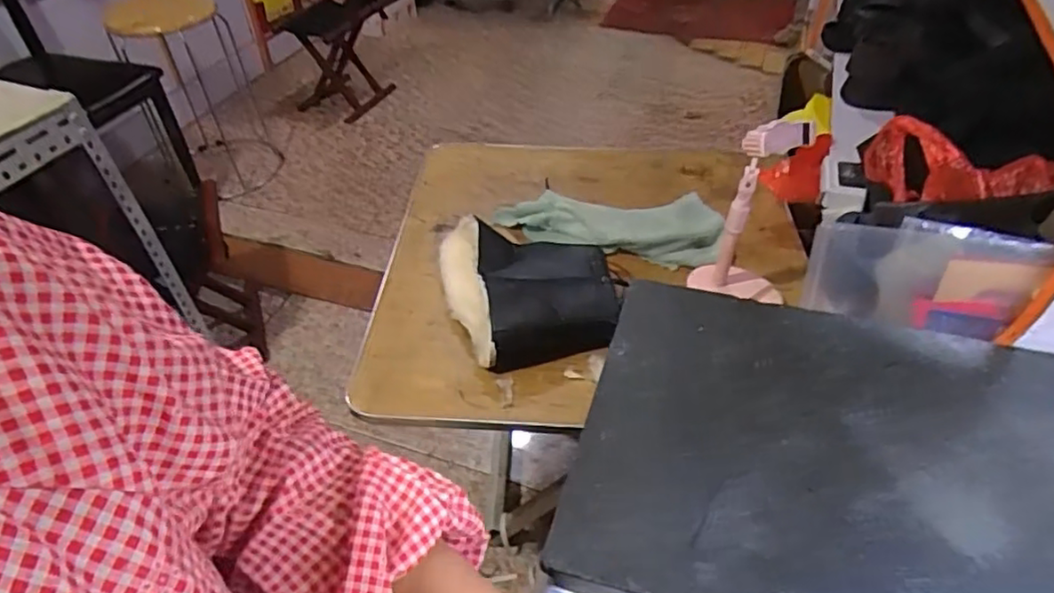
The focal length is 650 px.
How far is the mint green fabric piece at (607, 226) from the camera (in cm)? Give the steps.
Edges: (490, 221), (723, 225)
Real span ≈ 34.5 cm
Span in the image = √((723 − 490)² + (225 − 221)²) = 233 px
Depth = focal length × real span / span in the image = 650 × 34.5 / 233 = 96.2 cm
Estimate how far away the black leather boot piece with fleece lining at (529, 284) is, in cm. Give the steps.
Edges: (442, 286), (622, 286)
Real span ≈ 23.9 cm
Span in the image = 622 − 442 = 180 px
Depth = focal length × real span / span in the image = 650 × 23.9 / 180 = 86.3 cm
